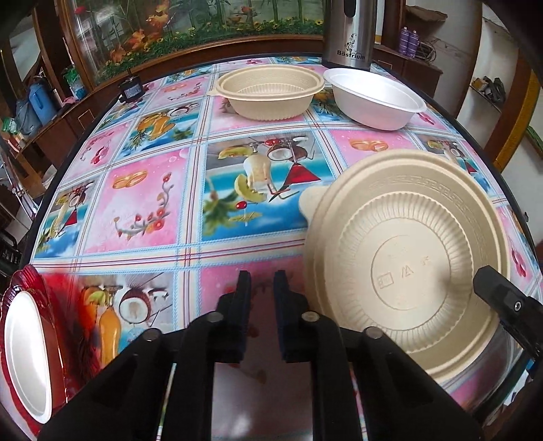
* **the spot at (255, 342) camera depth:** 119 mm
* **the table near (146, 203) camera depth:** 190 mm
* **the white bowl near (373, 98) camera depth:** 175 mm
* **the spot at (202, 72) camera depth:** 413 mm
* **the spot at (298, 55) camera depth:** 443 mm
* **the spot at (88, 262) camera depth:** 158 mm
